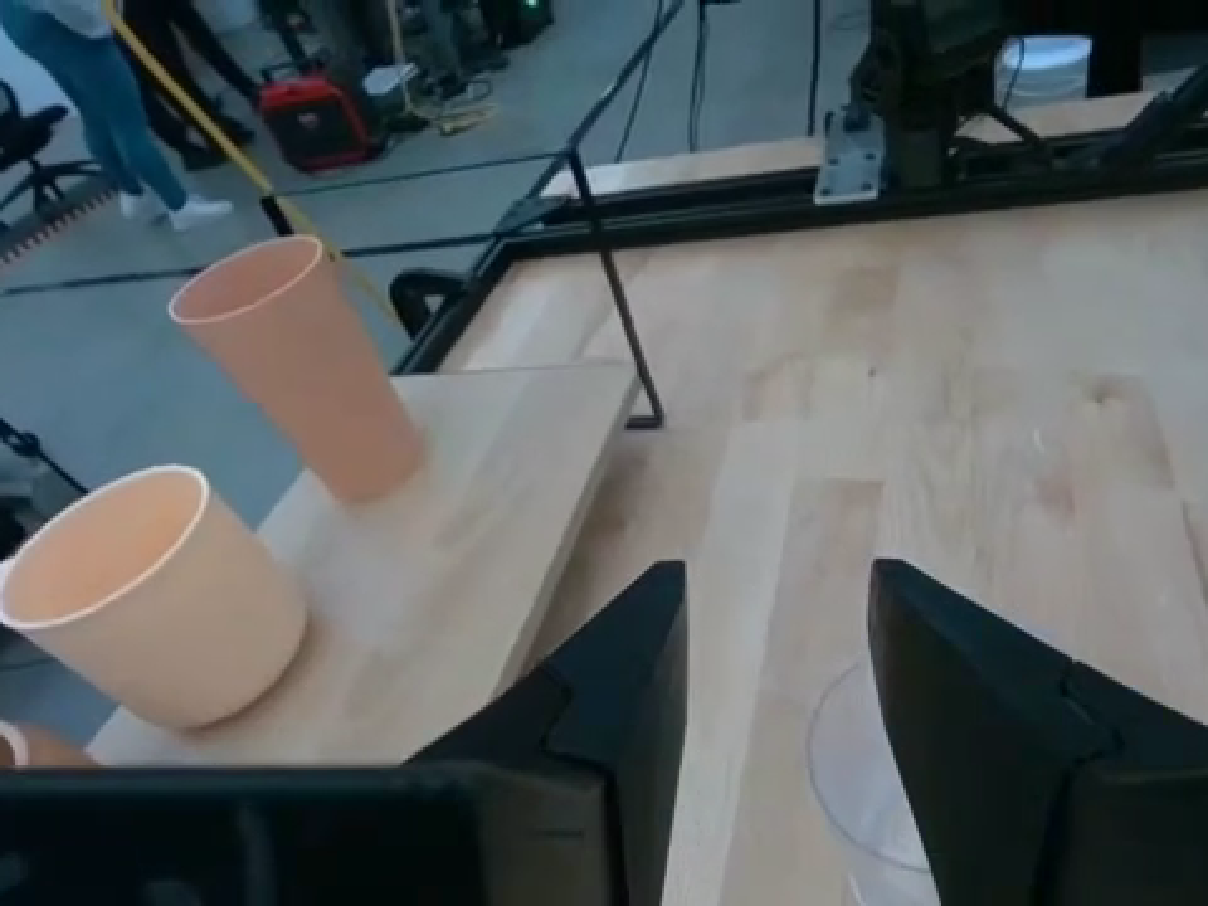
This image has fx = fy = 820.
Q: Which direction of camera yaw, left or right, would bring the pale orange cup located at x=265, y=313 closer to the middle of the image?
A: Left
Q: Does the pale orange cup come before or after the image centre in a right-to-left scan?
A: After
